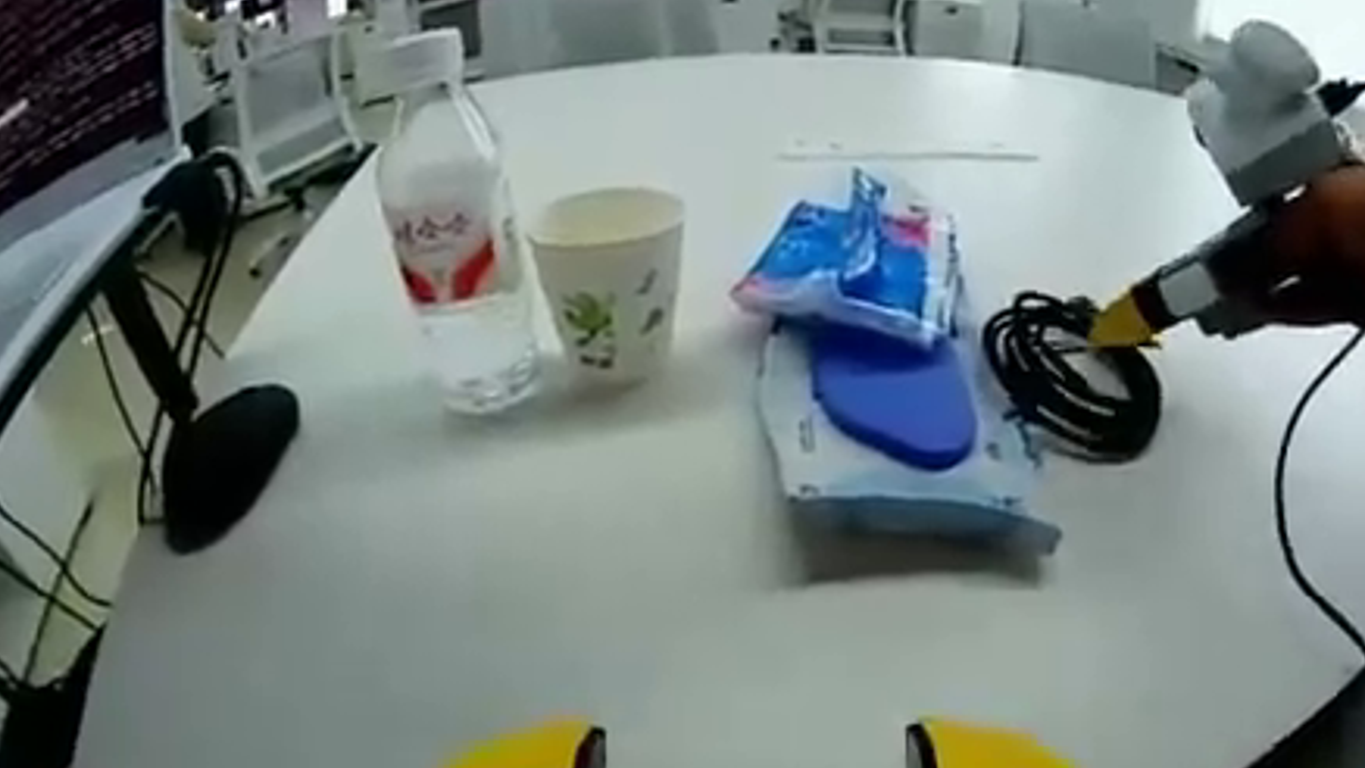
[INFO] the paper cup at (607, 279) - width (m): 0.061
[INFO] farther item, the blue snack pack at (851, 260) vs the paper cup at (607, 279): blue snack pack
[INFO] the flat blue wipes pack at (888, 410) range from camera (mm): 284
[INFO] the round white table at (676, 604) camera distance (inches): 8.9
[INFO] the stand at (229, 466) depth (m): 0.241
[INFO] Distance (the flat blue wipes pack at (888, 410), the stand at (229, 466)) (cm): 31.2
